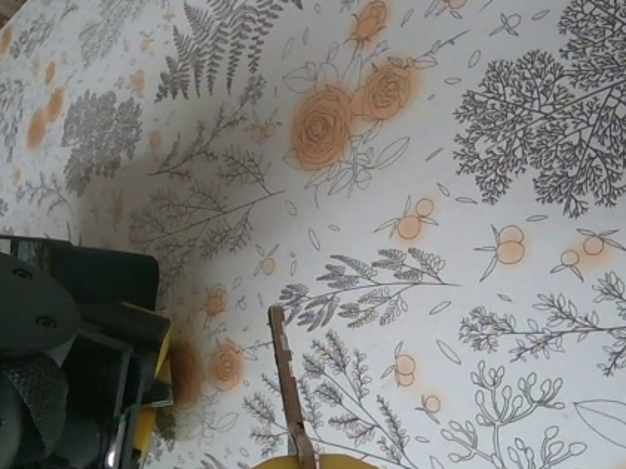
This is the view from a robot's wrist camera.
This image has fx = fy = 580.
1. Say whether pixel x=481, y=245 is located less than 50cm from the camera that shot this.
Yes
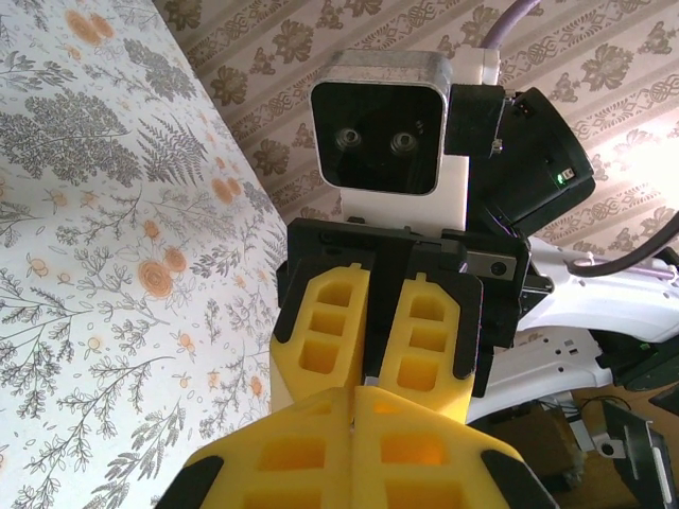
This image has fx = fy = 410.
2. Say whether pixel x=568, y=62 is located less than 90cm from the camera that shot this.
Yes
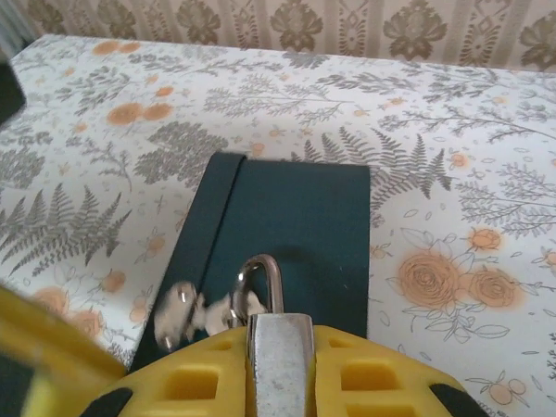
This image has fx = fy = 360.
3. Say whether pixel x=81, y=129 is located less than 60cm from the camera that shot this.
Yes
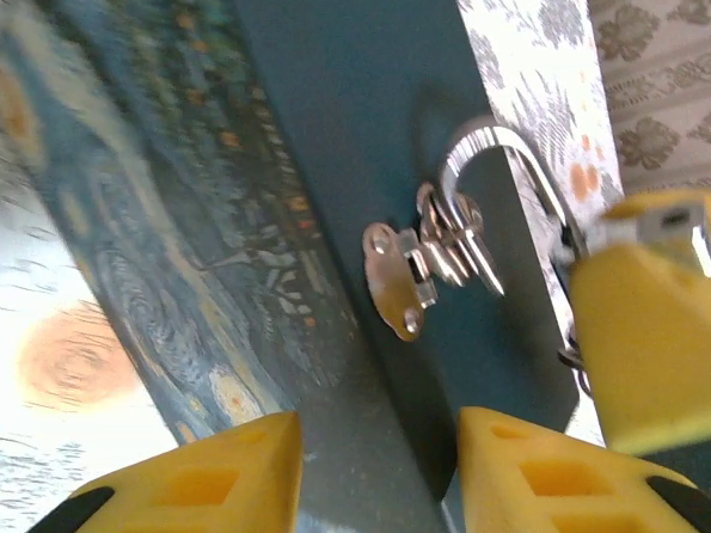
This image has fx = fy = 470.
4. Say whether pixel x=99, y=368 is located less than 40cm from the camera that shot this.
Yes
